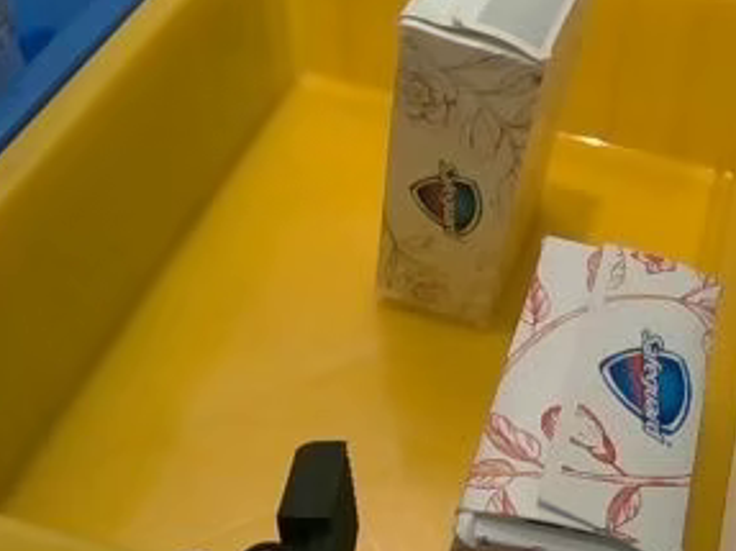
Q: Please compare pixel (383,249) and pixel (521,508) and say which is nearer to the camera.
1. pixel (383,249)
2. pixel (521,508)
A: 2
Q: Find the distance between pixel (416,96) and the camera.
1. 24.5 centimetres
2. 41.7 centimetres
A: 1
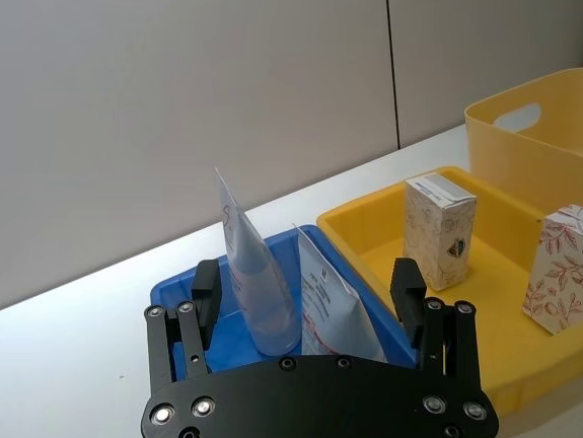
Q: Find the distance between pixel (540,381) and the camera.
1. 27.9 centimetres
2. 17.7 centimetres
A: 1
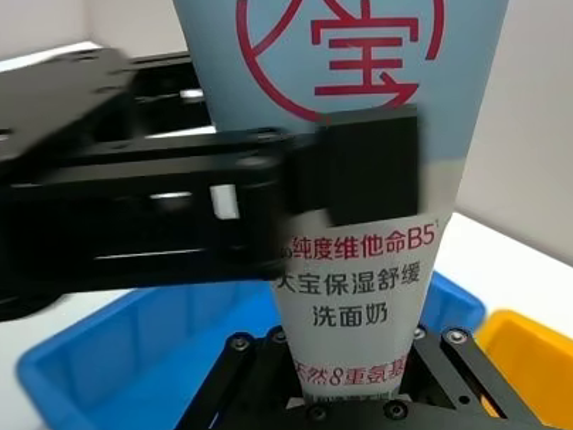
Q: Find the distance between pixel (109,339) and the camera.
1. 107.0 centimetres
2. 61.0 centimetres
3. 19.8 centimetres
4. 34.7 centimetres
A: 4
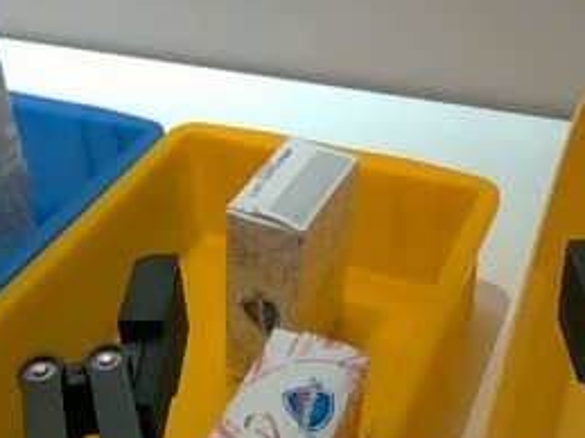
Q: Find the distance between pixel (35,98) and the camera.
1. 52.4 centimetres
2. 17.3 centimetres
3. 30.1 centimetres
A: 1
